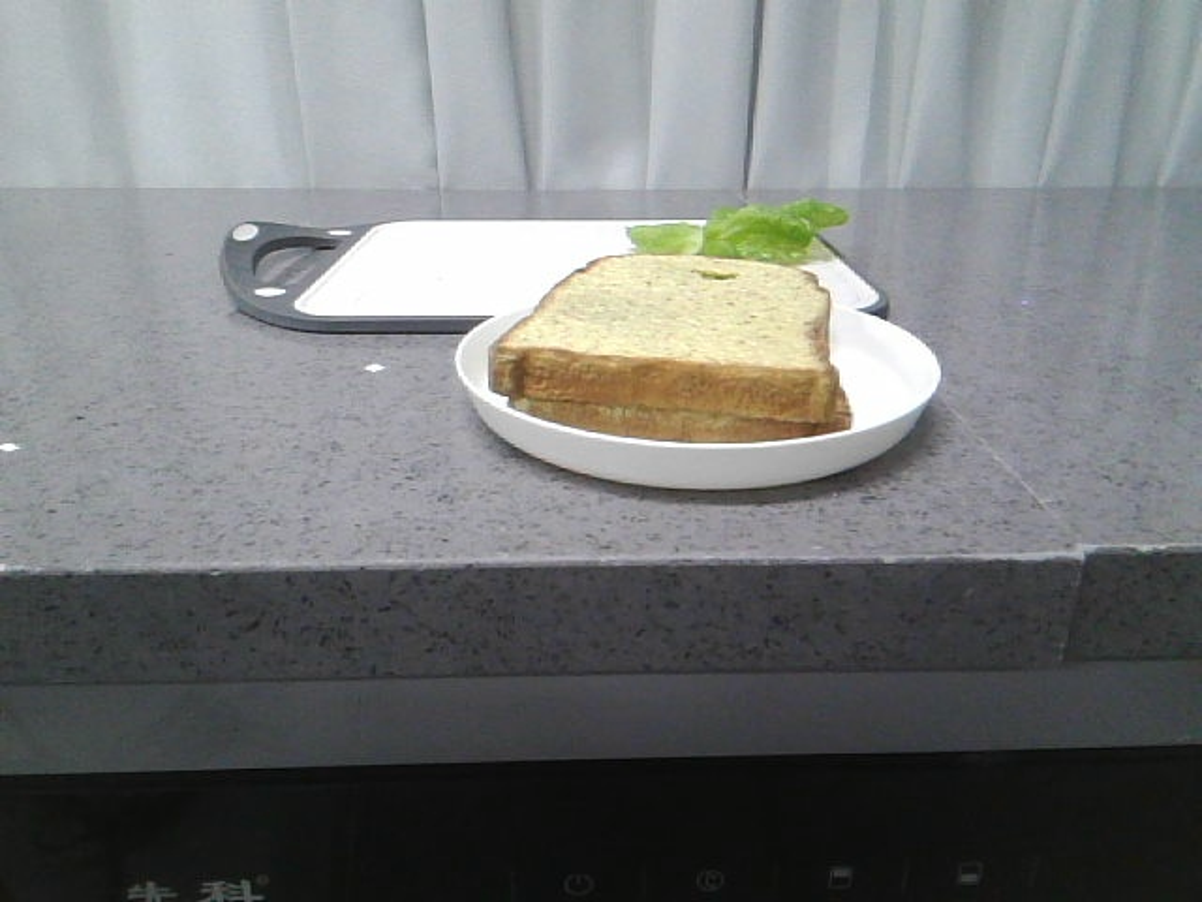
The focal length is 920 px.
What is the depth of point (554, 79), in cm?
80.6
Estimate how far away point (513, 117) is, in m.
0.827
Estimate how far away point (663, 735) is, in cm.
31.1
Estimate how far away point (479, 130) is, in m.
0.817
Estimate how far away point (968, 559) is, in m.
0.266
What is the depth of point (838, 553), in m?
0.264
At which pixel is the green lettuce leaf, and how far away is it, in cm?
(778, 228), 54.2 cm
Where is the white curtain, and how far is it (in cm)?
(96, 94), 81.6 cm
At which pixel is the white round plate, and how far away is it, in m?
(889, 376), 0.374 m
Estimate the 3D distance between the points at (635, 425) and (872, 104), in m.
0.658
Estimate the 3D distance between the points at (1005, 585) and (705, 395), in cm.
10.5
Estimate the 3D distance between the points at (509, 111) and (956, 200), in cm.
42.3
